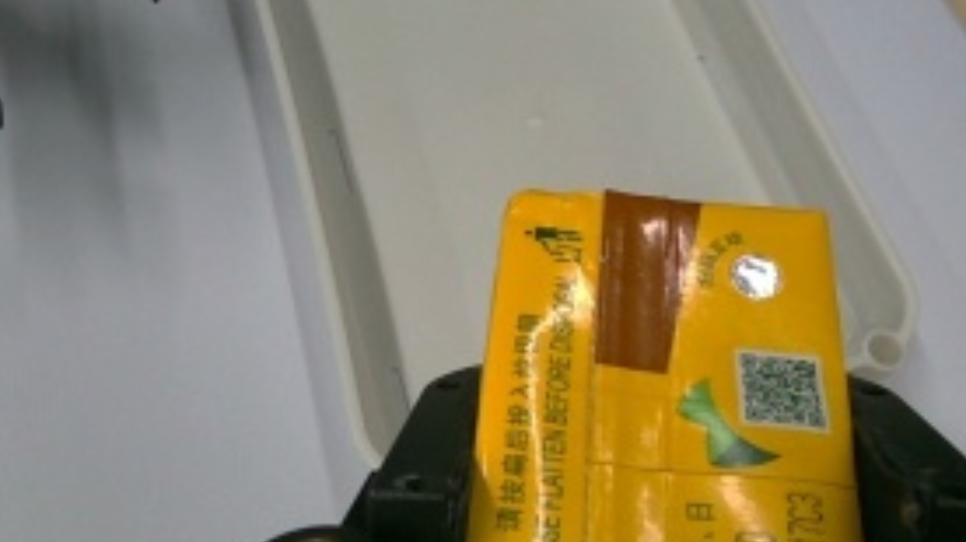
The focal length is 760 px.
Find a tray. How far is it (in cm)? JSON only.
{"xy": [491, 71], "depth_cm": 34.2}
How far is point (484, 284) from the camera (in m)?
0.30
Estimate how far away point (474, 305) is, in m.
0.30
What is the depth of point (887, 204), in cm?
34.0
